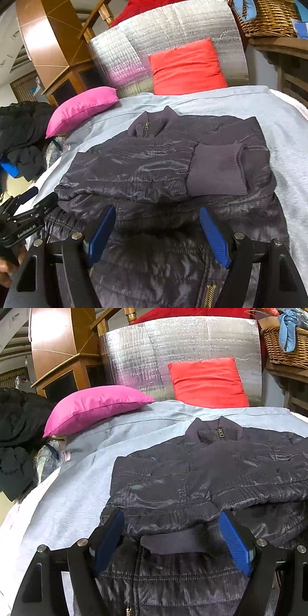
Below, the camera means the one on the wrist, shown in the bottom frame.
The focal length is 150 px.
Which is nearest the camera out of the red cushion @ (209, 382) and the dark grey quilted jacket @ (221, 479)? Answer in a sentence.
In the depth comparison of the red cushion @ (209, 382) and the dark grey quilted jacket @ (221, 479), the closer one is the dark grey quilted jacket.
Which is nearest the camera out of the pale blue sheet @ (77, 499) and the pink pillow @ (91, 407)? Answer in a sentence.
In the depth comparison of the pale blue sheet @ (77, 499) and the pink pillow @ (91, 407), the closer one is the pale blue sheet.
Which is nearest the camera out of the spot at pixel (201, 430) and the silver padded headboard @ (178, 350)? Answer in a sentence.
In the depth comparison of the spot at pixel (201, 430) and the silver padded headboard @ (178, 350), the closer one is the spot at pixel (201, 430).
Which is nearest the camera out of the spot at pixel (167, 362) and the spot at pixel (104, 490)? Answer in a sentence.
In the depth comparison of the spot at pixel (167, 362) and the spot at pixel (104, 490), the closer one is the spot at pixel (104, 490).
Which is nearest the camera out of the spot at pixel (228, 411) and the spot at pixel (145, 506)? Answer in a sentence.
In the depth comparison of the spot at pixel (228, 411) and the spot at pixel (145, 506), the closer one is the spot at pixel (145, 506).
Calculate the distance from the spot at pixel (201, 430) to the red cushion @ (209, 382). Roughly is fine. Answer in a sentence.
The distance separating the spot at pixel (201, 430) and the red cushion @ (209, 382) is roughly 0.47m.
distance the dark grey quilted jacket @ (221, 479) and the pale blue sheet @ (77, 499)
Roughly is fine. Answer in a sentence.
The actual distance between the dark grey quilted jacket @ (221, 479) and the pale blue sheet @ (77, 499) is close to 0.30m.
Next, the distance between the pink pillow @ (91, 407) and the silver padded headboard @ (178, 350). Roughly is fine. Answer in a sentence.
Measured point to point, the pink pillow @ (91, 407) and the silver padded headboard @ (178, 350) are 0.66m apart.
